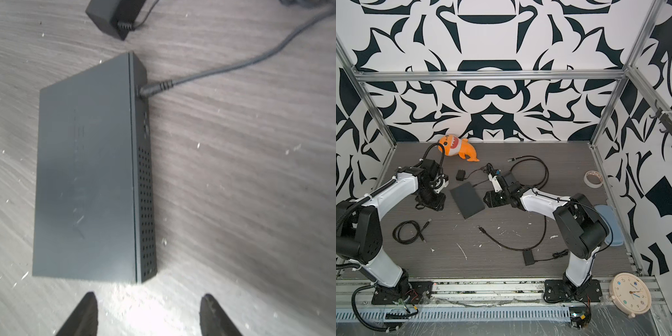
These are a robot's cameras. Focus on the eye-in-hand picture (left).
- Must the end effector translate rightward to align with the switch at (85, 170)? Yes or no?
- No.
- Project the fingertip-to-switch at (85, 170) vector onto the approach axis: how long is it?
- Around 10 cm.
